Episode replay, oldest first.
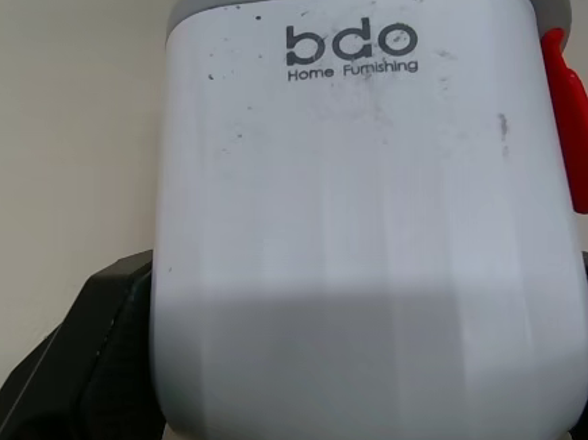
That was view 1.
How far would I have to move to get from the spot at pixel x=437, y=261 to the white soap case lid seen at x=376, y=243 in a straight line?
roughly 0.008 meters

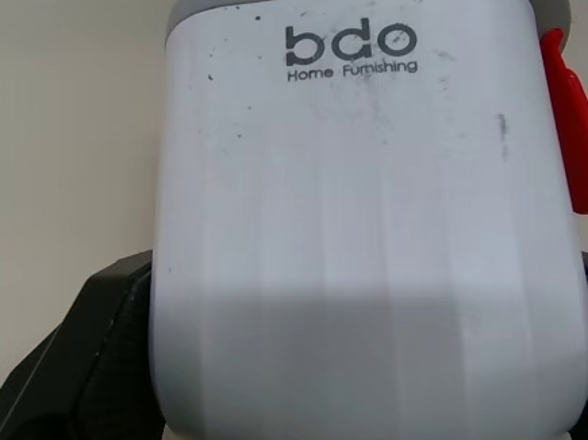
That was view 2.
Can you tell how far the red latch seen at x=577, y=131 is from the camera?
roughly 0.084 meters

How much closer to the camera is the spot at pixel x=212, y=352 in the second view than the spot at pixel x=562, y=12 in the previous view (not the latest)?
0.027 meters

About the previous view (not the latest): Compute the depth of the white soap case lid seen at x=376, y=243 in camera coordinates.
roughly 0.068 meters

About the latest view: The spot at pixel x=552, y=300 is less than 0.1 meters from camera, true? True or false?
true

